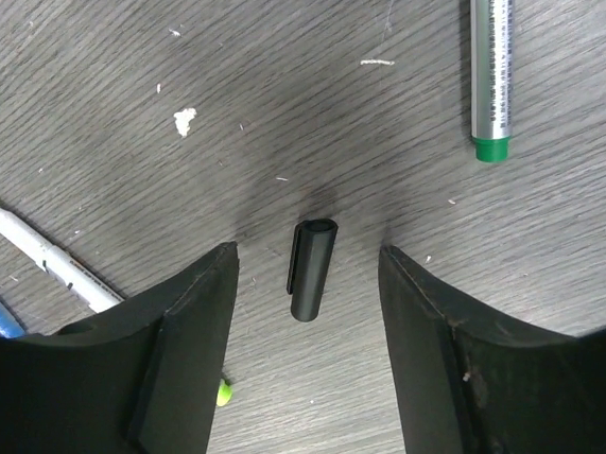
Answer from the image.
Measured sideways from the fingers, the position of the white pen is 0.104 metres to the left.
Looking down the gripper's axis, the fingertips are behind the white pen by 0.007 metres.
